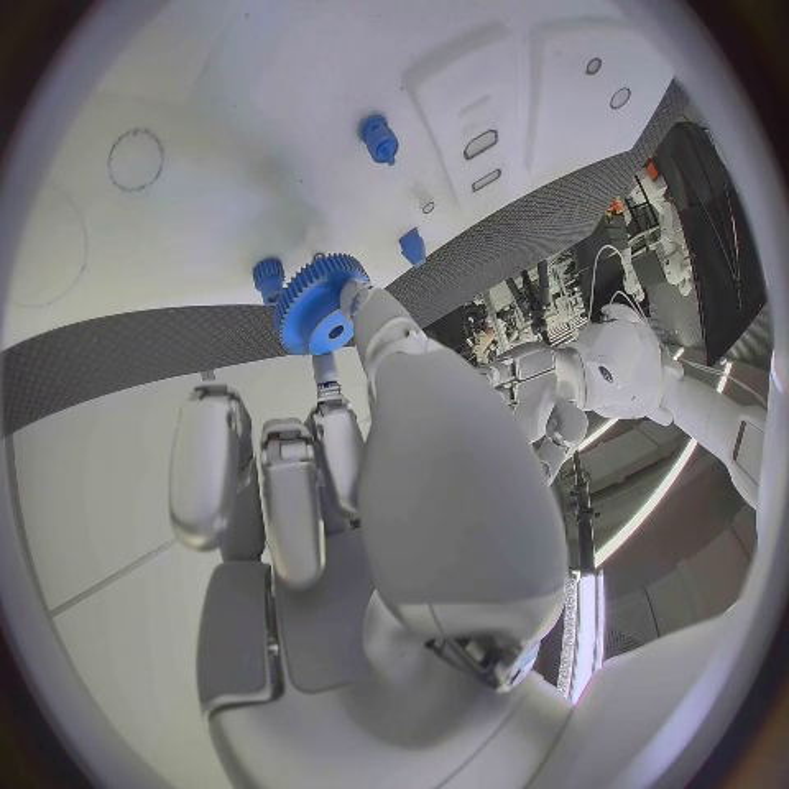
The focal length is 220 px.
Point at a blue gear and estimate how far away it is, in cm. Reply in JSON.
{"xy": [270, 275], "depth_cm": 13.1}
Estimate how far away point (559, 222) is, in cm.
26.2
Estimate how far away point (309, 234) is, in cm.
13.2
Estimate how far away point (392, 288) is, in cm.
29.3
